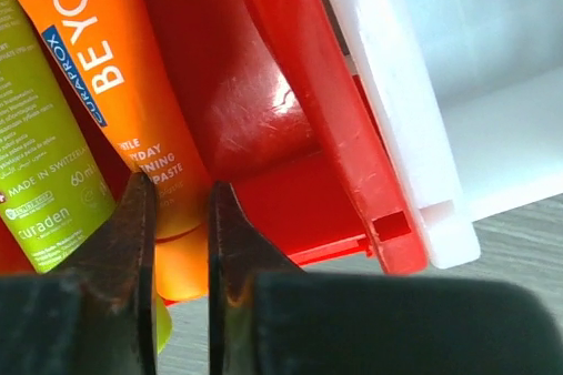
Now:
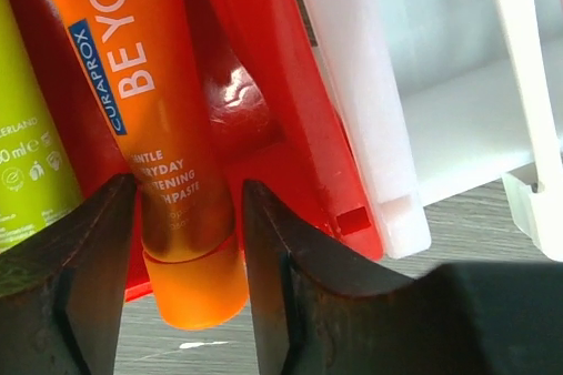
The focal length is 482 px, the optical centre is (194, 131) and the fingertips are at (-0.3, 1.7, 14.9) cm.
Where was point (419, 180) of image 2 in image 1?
[466, 186]
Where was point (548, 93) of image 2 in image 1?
out of view
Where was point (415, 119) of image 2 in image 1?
[475, 124]
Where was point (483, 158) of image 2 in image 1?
[556, 166]
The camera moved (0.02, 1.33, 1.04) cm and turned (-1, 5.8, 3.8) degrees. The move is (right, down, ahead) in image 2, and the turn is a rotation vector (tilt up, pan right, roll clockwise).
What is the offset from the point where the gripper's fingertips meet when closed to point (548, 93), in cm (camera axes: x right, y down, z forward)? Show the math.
In image 1: out of view, so can't triangulate
Depth ≈ 13.6 cm
Right of the camera = (x - centre x) * depth / focal length = (548 - 194) * 13.6 / 482 = 10.0 cm
Down from the camera = (y - centre y) * depth / focal length = (93 - 131) * 13.6 / 482 = -1.1 cm
From the fingertips = (right, down, depth) - fingertips = (10.0, -1.1, 13.6) - (-0.3, 1.7, 14.9) = (10.3, -2.8, -1.3) cm
Would closing now pinch that exact spot? no
